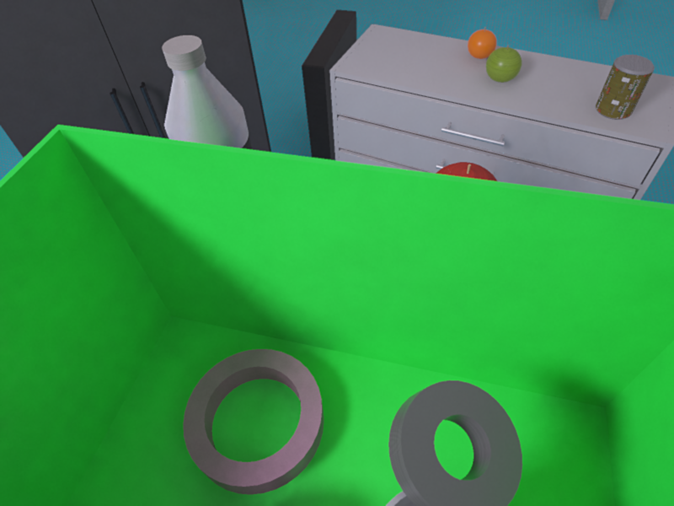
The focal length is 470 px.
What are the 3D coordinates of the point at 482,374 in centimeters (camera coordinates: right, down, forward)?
(12.1, 10.0, 39.2)

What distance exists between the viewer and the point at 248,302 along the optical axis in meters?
0.40

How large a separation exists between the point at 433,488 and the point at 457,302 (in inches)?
5.05

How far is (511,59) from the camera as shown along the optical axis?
1.06 m

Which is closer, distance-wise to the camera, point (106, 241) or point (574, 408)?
point (106, 241)

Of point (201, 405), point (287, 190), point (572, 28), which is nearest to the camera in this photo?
point (287, 190)

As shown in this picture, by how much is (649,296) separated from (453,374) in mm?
173

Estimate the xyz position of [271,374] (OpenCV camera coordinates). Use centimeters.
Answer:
(-5.6, 10.3, 40.2)

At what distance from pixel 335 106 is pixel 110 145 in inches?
40.91

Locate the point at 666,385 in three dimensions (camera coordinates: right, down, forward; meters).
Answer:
(0.207, 0.083, 0.297)

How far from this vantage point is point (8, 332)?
28.0cm

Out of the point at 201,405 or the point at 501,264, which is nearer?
the point at 501,264

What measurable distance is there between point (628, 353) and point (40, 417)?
0.40 meters

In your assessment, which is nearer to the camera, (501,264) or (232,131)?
(501,264)

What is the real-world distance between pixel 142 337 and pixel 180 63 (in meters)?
0.23

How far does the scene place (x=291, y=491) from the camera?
355mm

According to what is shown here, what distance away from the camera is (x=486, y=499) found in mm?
237

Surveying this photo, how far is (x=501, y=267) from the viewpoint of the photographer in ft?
0.94

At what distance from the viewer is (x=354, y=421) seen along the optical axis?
15.19 inches

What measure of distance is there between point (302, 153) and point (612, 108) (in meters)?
1.16

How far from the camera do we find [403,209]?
27.0 cm

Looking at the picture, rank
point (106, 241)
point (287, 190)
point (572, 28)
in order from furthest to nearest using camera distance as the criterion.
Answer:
point (572, 28)
point (106, 241)
point (287, 190)

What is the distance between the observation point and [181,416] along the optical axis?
1.297 ft
